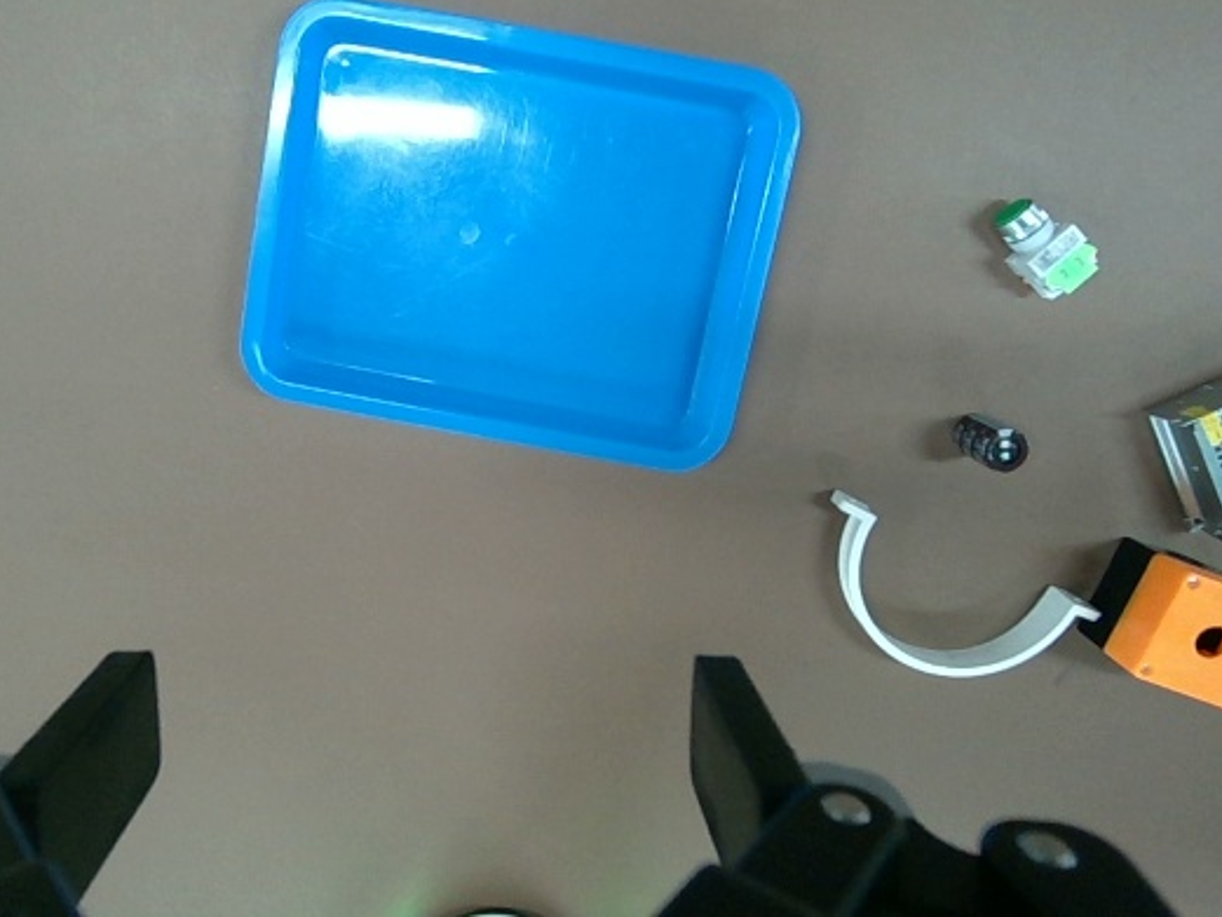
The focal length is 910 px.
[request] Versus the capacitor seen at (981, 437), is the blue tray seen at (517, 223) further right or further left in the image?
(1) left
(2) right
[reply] (1) left
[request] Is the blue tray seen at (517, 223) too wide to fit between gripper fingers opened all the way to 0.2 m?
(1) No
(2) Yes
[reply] (2) Yes
